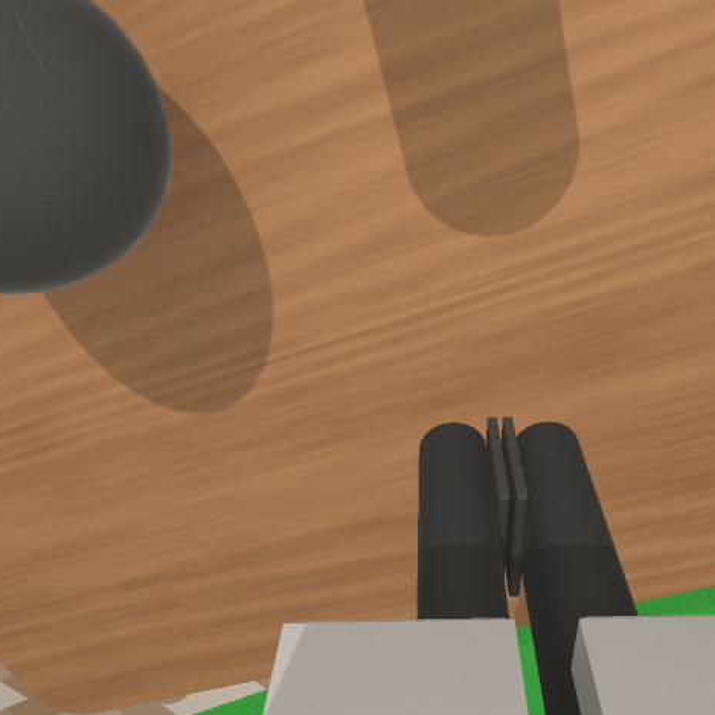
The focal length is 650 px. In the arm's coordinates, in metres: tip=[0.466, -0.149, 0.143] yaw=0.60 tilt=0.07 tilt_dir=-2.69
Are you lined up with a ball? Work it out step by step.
Ball: at (51, 144)
Going straight down, the gripper lands at: (487, 284)
Offset right in the picture ≈ -0.067 m
Offset up in the picture ≈ 0.041 m
Picture right, in the arm's axes = (cos(yaw), sin(yaw)) = (cos(0.60), sin(0.60)) = (0.825, 0.565)
Picture up, in the arm's axes = (-sin(yaw), cos(yaw)) = (-0.565, 0.825)
Move = offset right × picture right + offset up × picture up = -0.067 × (0.825, 0.565) + 0.041 × (-0.565, 0.825) = (-0.078, -0.004) m
New position = tip + move = (0.466, -0.149) + (-0.078, -0.004) = (0.388, -0.153) m
Distance to move = √((-0.078)² + (-0.004)²) = 0.078 m
Lined up (within 0.02 m)? 0.078 ≥ 0.02, so no
